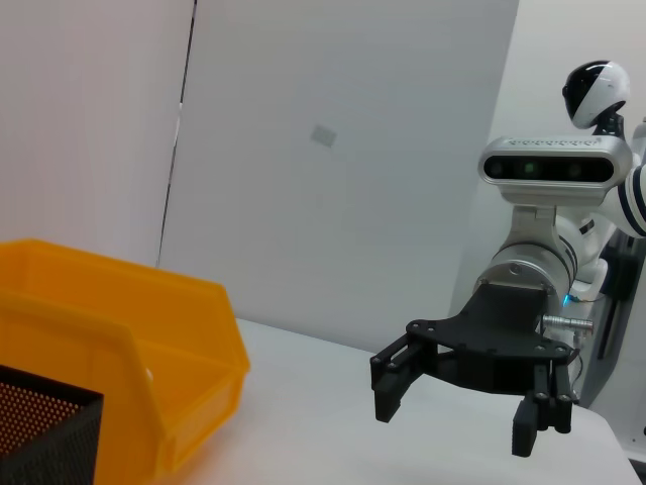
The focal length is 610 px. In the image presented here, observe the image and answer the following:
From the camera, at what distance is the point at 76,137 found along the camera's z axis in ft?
2.083

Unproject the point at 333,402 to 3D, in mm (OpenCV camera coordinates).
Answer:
(18, 155, 607)

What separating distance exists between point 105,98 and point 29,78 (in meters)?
0.117

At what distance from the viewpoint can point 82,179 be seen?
660mm

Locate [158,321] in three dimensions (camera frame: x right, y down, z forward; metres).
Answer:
(-0.127, 0.062, 0.501)

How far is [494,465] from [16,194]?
19.40 inches

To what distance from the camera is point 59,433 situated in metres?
0.262

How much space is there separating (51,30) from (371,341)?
51.4 cm

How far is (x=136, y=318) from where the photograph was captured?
50.5cm

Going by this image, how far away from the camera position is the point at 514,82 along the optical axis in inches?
91.80

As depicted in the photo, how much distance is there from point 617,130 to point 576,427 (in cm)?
149.4

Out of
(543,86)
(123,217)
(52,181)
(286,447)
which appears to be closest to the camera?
(286,447)

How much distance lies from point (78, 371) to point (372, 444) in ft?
0.873

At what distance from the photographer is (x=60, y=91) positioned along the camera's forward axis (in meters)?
0.597

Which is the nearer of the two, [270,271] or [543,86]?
[270,271]

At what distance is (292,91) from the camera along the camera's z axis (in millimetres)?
796

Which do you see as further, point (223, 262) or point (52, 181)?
point (223, 262)

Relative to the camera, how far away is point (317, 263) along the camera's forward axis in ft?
2.678

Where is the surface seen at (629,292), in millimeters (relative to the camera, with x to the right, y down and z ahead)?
(932, 141, 1847)

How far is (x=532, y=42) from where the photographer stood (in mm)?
2310

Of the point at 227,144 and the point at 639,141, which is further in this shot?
the point at 639,141

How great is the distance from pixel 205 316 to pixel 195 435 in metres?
0.104

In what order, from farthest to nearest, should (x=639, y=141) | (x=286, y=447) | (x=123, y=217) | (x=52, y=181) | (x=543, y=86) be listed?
(x=543, y=86), (x=639, y=141), (x=123, y=217), (x=52, y=181), (x=286, y=447)
